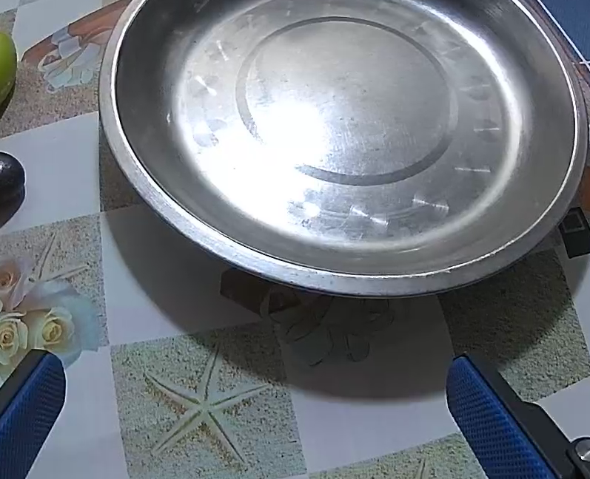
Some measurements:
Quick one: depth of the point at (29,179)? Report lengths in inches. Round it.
Roughly 8 inches.

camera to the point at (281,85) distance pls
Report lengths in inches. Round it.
Roughly 9 inches.

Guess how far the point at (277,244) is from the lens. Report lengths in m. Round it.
Roughly 0.18 metres.

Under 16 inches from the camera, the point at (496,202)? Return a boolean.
True

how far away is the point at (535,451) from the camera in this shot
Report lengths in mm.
Roughly 70 millimetres.

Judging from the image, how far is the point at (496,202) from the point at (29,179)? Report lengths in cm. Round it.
Roughly 22 centimetres.

